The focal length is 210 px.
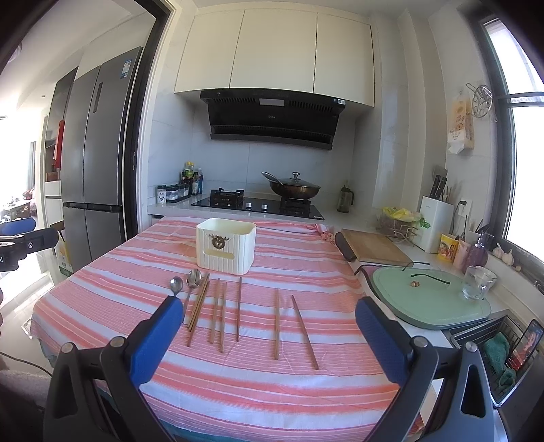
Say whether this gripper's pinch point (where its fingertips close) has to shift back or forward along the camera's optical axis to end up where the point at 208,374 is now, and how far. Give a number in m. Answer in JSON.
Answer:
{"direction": "forward", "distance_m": 0.136}

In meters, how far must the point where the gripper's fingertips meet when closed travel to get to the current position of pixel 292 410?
0.235

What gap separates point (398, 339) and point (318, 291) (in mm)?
493

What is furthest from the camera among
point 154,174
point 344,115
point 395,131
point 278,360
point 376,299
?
point 344,115

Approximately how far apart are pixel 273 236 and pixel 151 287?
1.908ft

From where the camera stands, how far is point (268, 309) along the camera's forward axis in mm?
458

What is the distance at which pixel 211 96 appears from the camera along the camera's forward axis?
1037 millimetres

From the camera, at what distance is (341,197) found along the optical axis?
1.404 m

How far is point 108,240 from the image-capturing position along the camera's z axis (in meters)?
1.088

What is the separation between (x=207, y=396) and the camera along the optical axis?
225mm

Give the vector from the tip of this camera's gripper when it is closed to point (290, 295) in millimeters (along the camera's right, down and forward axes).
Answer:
(56, 119, 392)

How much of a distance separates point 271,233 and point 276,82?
0.883m

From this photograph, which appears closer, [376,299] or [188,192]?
[376,299]

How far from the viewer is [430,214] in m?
0.746

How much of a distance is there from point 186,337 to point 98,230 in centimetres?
127.7

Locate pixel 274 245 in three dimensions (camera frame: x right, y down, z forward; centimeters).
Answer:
(2.5, 4.2, 83.1)

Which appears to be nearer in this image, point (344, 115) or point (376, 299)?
point (376, 299)

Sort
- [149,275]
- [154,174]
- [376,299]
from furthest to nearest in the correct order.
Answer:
[154,174], [149,275], [376,299]

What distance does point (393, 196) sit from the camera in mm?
1014

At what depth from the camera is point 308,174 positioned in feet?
4.909

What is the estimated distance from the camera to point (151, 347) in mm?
71

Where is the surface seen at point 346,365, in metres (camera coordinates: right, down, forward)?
(0.139, 0.233, 0.302)

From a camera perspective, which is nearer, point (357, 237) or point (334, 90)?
point (357, 237)

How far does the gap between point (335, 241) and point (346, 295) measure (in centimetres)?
39.3

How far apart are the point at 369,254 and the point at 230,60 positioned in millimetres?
1318

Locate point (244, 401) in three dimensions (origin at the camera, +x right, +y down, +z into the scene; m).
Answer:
(-0.034, 0.239, 0.228)

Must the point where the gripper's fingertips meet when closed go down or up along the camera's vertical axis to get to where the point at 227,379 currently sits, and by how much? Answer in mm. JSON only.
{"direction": "down", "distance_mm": 187}
